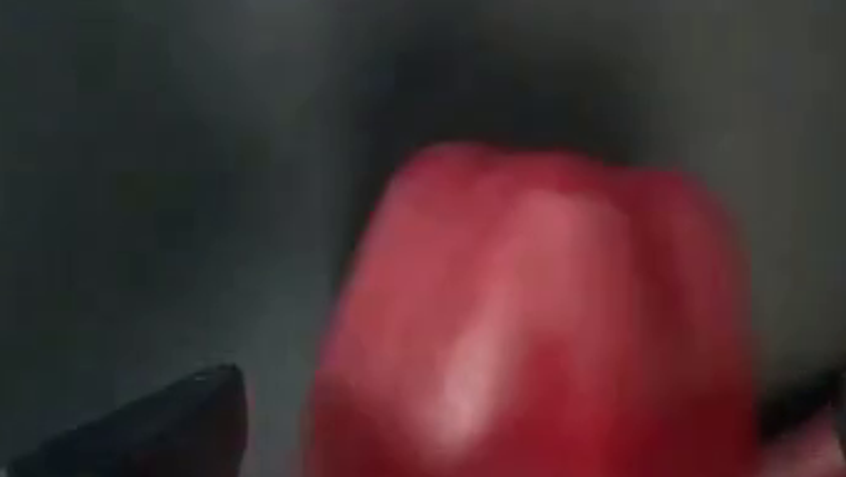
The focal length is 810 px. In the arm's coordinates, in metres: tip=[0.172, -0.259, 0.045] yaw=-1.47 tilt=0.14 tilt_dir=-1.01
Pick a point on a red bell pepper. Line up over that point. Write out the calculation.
Red bell pepper: pixel (524, 411)
Going straight down, the gripper lands at: (554, 408)
Offset right in the picture ~ -0.005 m
Offset up in the picture ~ 0.001 m
Picture right, in the arm's axes = (cos(yaw), sin(yaw)) = (cos(-1.47), sin(-1.47)) = (0.101, -0.995)
Picture up, in the arm's axes = (-sin(yaw), cos(yaw)) = (0.995, 0.101)
Move = offset right * picture right + offset up * picture up = -0.005 * (0.101, -0.995) + 0.001 * (0.995, 0.101) = (0.000, 0.005) m
New position = tip + move = (0.172, -0.259) + (0.000, 0.005) = (0.172, -0.254) m
Distance to move = sqrt(0.000**2 + 0.005**2) = 0.005 m
Already lined up (within 0.02 m)? 0.005 < 0.02, so yes
